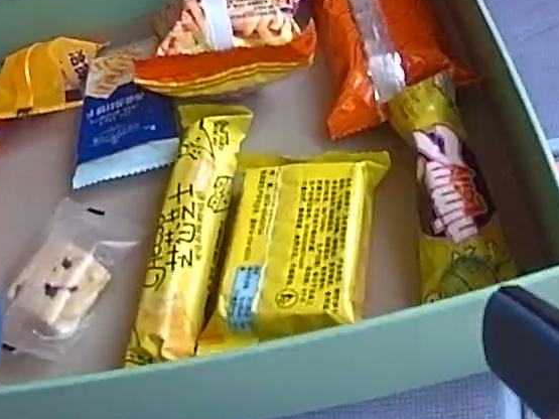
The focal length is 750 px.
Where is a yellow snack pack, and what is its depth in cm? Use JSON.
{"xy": [302, 216], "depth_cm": 28.4}
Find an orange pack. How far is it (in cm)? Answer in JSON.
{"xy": [370, 6], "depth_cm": 35.1}
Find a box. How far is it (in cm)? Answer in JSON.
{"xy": [409, 347], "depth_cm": 22.1}
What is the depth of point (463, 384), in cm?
24.2
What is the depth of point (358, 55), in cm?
33.1
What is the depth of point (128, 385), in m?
0.227
